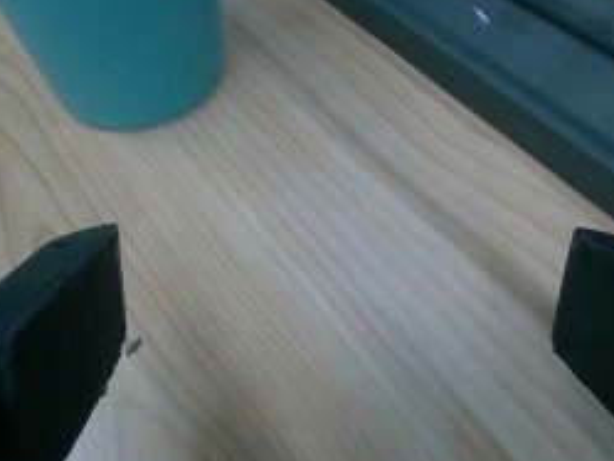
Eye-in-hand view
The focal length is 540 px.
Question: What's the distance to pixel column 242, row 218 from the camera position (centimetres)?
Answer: 15.2 centimetres

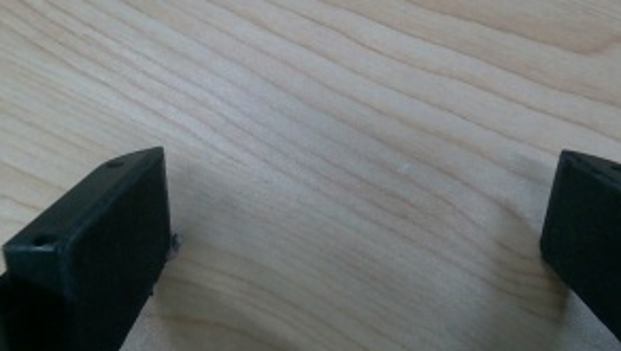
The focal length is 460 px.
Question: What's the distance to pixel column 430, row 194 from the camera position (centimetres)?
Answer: 10.7 centimetres

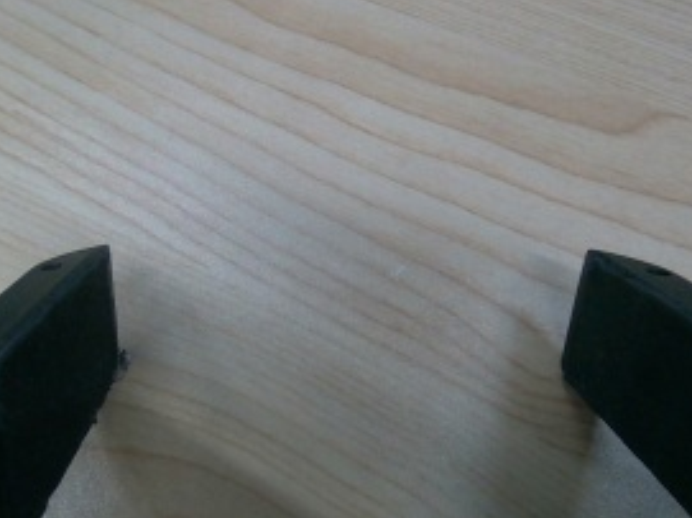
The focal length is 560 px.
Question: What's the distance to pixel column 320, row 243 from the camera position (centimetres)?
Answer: 11.3 centimetres

